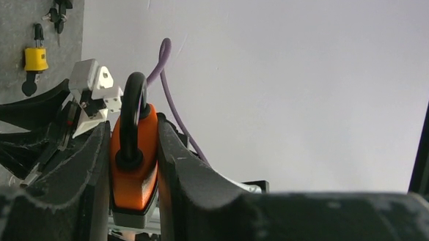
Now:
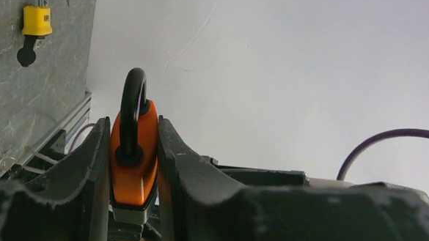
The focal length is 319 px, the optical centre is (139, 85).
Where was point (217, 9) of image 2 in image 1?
[187, 39]
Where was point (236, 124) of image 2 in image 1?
[217, 139]
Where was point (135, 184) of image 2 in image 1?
moved
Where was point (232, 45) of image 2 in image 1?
[204, 68]
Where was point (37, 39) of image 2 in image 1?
[37, 73]
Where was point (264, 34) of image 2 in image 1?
[230, 57]
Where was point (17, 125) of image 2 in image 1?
hidden
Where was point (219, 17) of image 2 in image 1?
[190, 45]
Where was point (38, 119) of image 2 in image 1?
hidden
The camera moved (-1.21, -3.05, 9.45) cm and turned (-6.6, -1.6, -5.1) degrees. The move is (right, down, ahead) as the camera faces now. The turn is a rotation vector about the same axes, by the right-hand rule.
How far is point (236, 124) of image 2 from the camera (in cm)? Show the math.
In image 1: (217, 139)
Lens distortion: small
Without the rotation = (217, 139) rotated by (6.6, 1.6, 5.1) degrees = (222, 109)
Parallax in y = 109 - 124 = -15 px
Pixels from centre = 109 - 85 = 24 px
Depth = (focal length × move down - pixels from centre × move ahead) / parallax = (319 × (-3.05) - 24 × 9.45) / (-15) = (-972.95 - 226.8) / (-15) = -1199.75 / (-15) = 80.0 cm
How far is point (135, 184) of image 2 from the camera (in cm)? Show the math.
In image 1: it moved, so can't triangulate
Depth by eye ≈ 13.1 cm
